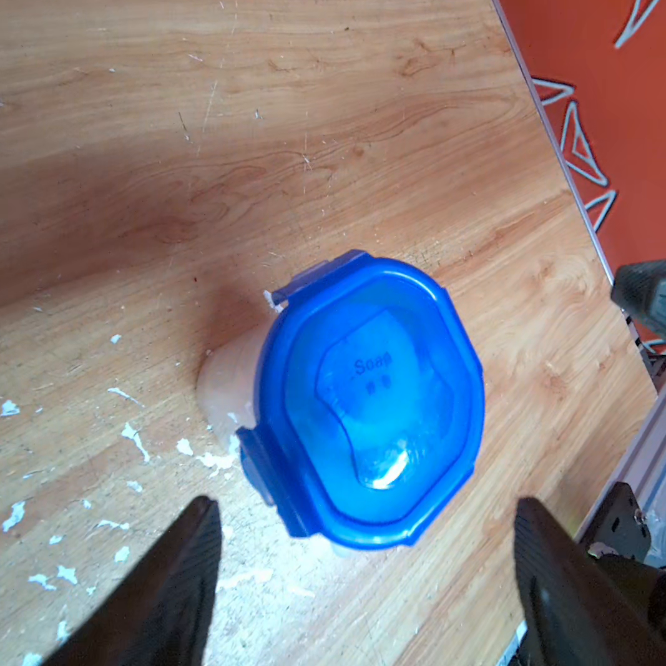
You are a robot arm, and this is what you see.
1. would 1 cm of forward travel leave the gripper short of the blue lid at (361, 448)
yes
